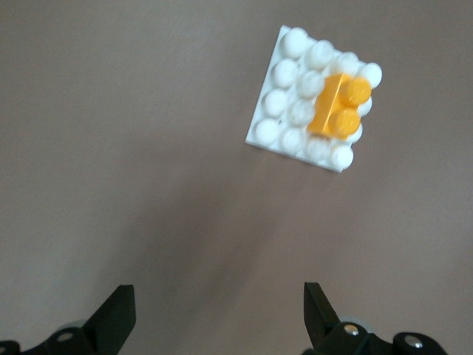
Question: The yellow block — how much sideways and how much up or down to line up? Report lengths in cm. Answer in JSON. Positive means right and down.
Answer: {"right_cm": 11.6, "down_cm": -13.9}

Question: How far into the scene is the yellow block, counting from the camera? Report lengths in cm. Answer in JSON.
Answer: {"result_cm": 28.3}

